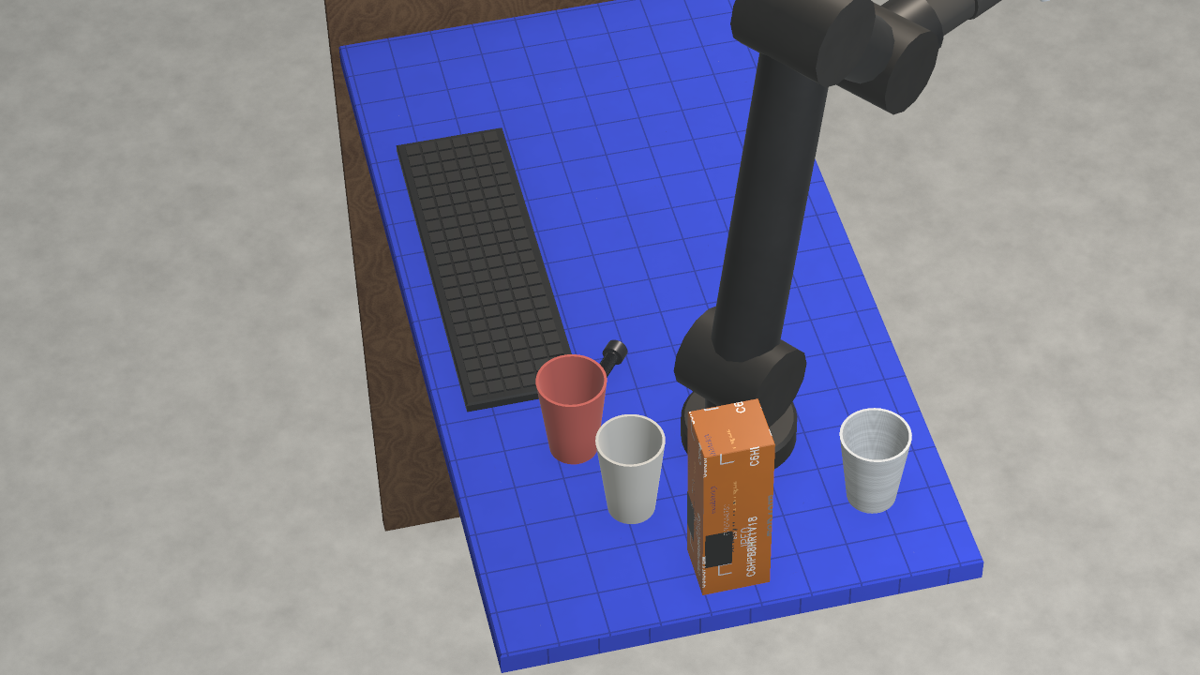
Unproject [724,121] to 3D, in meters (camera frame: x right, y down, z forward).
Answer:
(0.151, -0.262, 3.556)

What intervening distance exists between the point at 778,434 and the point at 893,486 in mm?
143

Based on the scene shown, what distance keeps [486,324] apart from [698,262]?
0.266 m

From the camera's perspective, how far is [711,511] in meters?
2.959

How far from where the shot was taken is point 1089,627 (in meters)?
4.206

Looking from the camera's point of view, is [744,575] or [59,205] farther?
[59,205]

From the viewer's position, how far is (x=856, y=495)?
3112 millimetres

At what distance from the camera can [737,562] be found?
3028 millimetres

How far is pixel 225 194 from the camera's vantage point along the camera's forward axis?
485.6 centimetres

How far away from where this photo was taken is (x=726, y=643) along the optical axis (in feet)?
13.774

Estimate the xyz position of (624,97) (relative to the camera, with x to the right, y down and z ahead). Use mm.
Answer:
(30, -294, 3589)

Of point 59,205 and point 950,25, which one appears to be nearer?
point 950,25

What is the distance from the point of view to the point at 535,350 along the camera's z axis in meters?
3.278

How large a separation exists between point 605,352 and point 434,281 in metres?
0.227

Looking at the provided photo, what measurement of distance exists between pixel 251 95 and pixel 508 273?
176.7 centimetres

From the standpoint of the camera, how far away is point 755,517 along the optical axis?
298.3 cm

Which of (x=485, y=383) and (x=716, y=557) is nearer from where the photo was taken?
(x=716, y=557)
